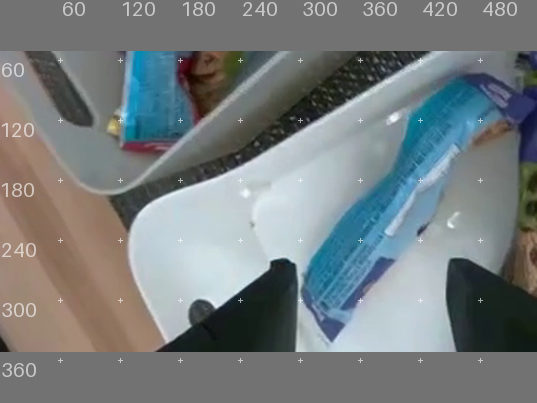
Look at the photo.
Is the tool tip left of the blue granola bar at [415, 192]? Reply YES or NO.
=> YES.
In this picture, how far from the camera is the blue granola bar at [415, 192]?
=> 188 mm.
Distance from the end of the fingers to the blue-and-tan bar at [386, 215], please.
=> 84 mm.
